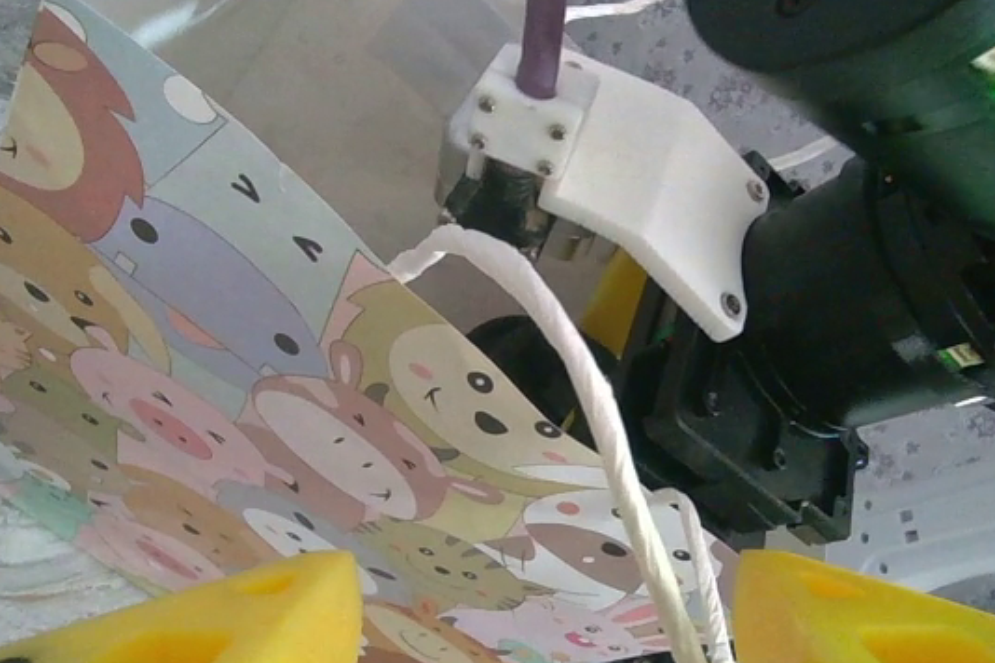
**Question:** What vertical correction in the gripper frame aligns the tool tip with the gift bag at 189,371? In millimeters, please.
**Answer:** down: 23 mm

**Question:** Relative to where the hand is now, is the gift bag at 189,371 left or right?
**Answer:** left

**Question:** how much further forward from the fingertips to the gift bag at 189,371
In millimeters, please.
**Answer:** 94 mm

